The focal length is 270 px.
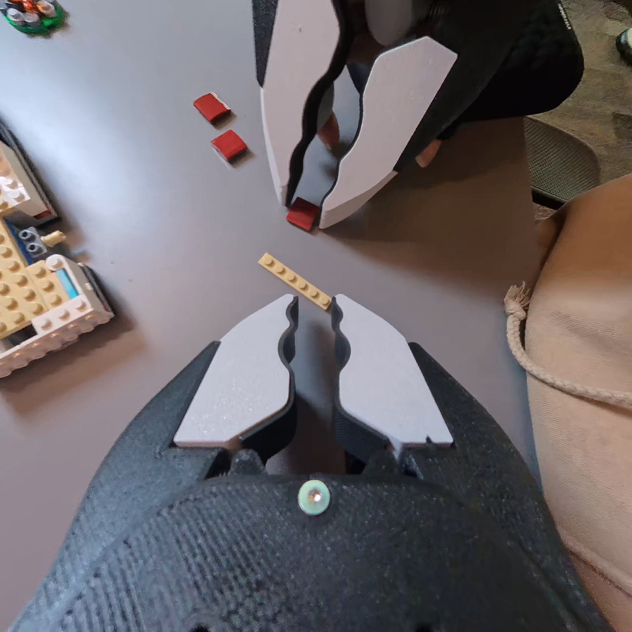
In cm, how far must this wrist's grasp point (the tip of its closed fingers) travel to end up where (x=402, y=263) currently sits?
6.6

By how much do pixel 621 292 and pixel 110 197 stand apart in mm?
285

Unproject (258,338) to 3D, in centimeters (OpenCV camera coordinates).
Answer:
(-2.1, 0.8, 9.7)

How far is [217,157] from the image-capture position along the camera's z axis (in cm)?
16.8

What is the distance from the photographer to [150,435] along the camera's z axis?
2.52 inches

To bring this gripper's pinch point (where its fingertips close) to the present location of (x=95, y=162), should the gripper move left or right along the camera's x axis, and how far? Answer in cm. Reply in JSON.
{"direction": "left", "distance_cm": 13.0}

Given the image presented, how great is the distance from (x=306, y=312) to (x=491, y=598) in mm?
130

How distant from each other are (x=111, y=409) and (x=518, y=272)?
0.839 feet

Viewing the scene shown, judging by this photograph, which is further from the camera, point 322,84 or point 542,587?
point 322,84

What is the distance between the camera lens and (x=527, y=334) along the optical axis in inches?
6.42

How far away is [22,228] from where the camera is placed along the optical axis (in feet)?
0.46

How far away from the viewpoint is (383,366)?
8.5 cm

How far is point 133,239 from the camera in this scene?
15.2 centimetres

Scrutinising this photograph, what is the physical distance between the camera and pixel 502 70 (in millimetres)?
183

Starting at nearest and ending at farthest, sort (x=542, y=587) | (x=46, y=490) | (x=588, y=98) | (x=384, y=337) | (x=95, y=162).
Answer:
(x=542, y=587), (x=384, y=337), (x=46, y=490), (x=95, y=162), (x=588, y=98)

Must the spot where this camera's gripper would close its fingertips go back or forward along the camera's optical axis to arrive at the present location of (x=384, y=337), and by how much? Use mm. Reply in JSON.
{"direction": "back", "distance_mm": 46}

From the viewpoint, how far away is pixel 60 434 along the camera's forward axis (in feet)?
0.43

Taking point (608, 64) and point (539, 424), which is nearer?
point (539, 424)

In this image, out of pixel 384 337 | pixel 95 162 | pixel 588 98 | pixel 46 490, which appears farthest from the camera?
pixel 588 98

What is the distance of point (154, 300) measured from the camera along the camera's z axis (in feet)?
0.48

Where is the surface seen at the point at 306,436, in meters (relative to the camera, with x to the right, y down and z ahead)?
(-0.005, 0.066, 0.144)

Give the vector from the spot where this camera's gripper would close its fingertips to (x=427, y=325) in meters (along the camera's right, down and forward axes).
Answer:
(0.069, 0.015, 0.020)

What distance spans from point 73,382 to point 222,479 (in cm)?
13.4

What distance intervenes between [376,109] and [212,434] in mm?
131

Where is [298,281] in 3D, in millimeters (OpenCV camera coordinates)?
(-11, -21, 157)
